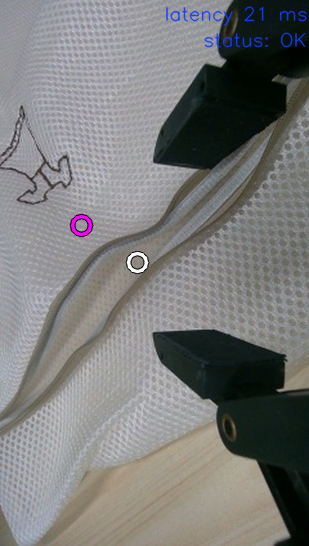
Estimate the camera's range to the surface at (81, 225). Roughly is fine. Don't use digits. Seventeen centimetres
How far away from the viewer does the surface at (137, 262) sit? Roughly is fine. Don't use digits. Fifteen centimetres
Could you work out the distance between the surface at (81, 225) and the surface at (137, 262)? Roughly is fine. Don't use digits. Four centimetres
